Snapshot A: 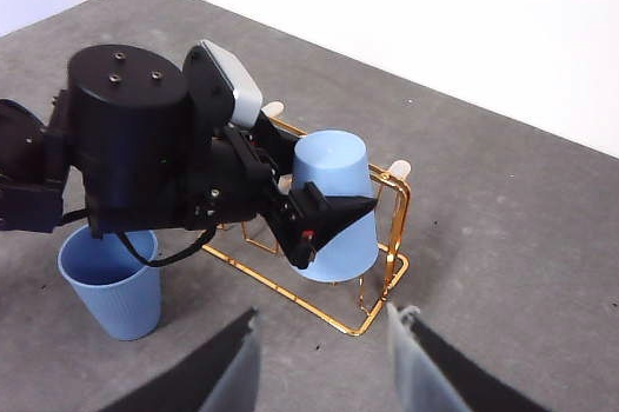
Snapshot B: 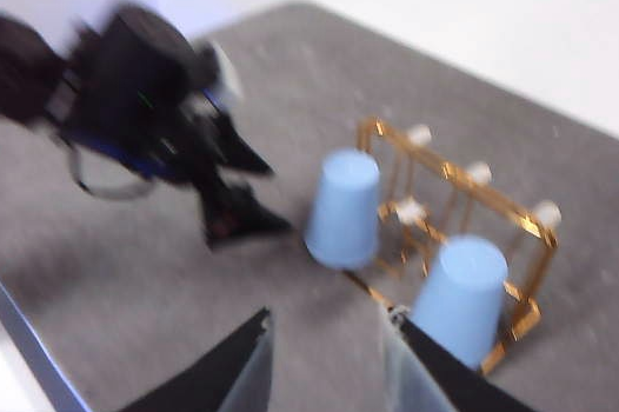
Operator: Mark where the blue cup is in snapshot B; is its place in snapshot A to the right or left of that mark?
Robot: left
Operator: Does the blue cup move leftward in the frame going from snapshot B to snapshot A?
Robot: yes
